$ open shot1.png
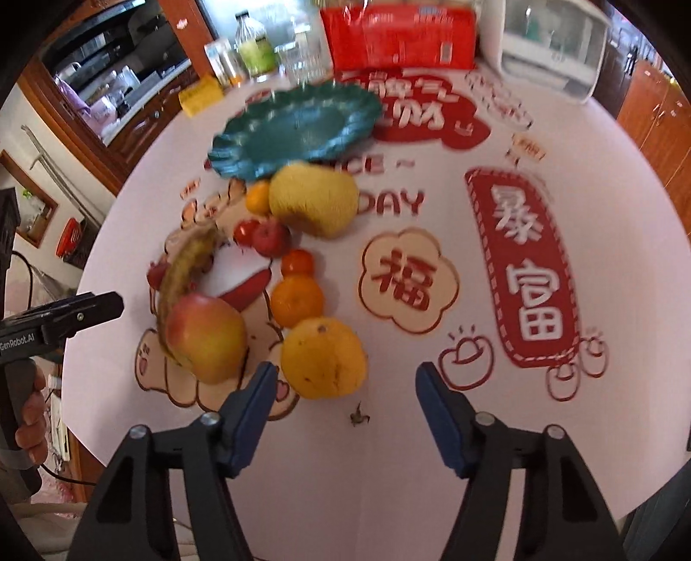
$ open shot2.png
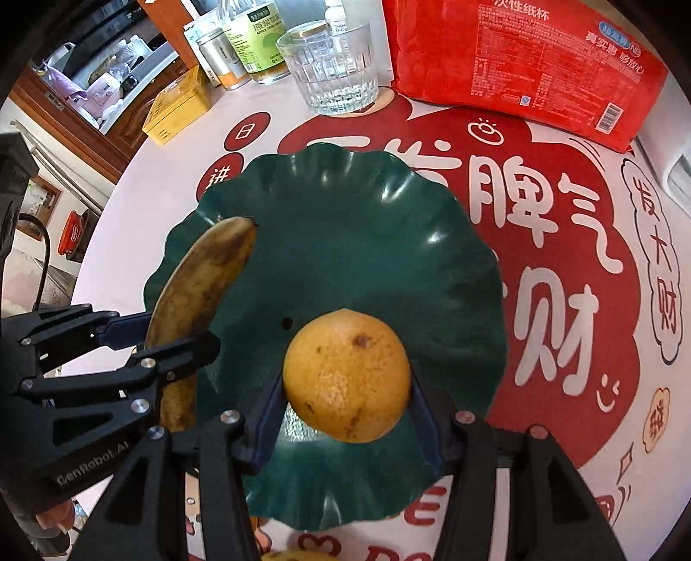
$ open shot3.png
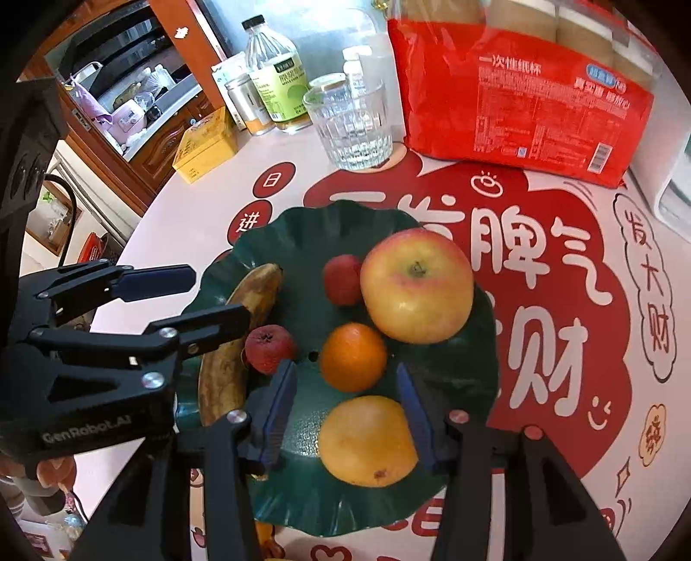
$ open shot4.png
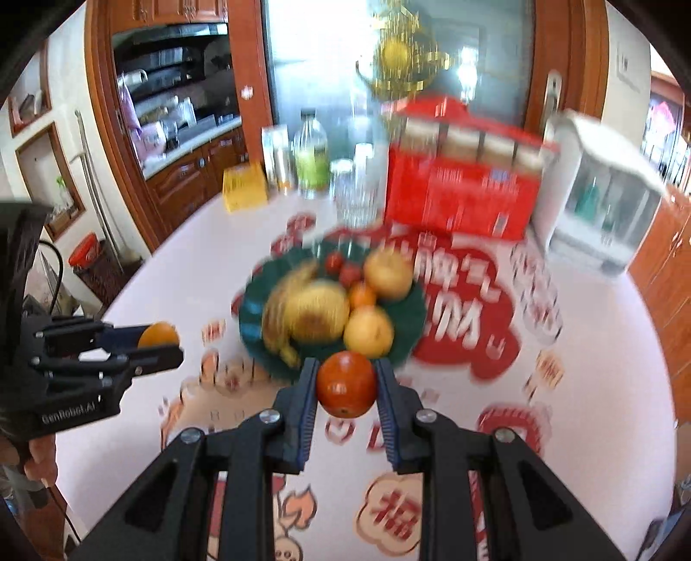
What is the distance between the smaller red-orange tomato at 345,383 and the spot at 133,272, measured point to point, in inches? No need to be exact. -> 63 in.
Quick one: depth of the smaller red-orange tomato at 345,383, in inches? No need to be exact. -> 4 in.
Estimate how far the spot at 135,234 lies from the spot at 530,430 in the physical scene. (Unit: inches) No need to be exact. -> 64 in.
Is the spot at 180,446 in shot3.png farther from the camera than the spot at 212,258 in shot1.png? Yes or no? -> No.
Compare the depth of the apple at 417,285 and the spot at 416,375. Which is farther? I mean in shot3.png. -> The apple at 417,285.
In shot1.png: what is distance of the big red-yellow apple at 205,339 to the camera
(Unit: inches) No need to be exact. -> 6 in.
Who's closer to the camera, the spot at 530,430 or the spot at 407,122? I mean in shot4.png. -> The spot at 530,430.
